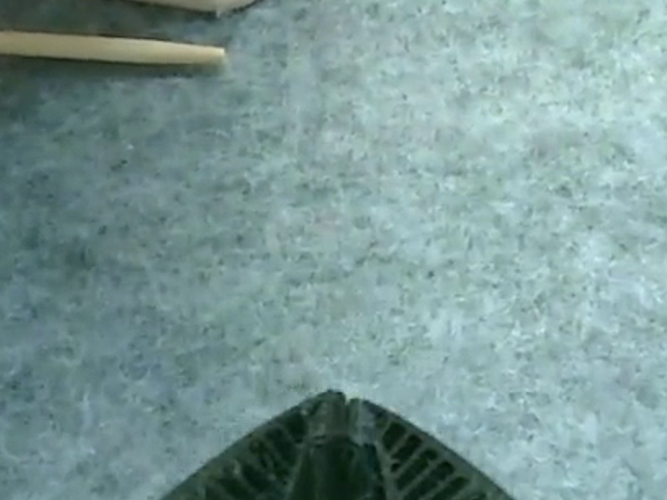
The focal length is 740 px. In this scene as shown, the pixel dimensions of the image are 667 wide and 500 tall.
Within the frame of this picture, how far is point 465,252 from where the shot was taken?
16.7cm

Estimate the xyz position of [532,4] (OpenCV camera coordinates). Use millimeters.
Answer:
(53, -66, 196)

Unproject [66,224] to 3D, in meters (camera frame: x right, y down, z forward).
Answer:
(-0.059, -0.005, 0.170)

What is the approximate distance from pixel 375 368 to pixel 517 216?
0.163ft

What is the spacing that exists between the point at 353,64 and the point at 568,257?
0.073 metres

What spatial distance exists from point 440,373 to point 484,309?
0.059 ft

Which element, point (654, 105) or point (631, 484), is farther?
point (654, 105)

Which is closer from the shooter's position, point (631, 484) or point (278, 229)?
point (631, 484)

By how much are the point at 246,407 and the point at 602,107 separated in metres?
0.113

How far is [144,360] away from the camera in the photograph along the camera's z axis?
15.7 centimetres

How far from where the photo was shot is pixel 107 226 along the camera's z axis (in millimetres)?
170

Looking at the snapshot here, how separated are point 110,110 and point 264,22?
0.045 meters

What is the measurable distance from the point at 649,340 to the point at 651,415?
17 mm

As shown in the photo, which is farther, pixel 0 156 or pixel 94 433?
pixel 0 156

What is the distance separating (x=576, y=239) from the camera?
16.8 cm

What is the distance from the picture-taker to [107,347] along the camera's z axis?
0.158m

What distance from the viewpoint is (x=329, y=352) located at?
158 millimetres

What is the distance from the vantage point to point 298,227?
6.67 inches

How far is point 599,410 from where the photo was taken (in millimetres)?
152

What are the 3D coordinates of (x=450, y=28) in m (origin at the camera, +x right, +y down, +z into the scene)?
(0.031, -0.058, 0.193)

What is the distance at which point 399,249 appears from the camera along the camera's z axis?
0.167 m
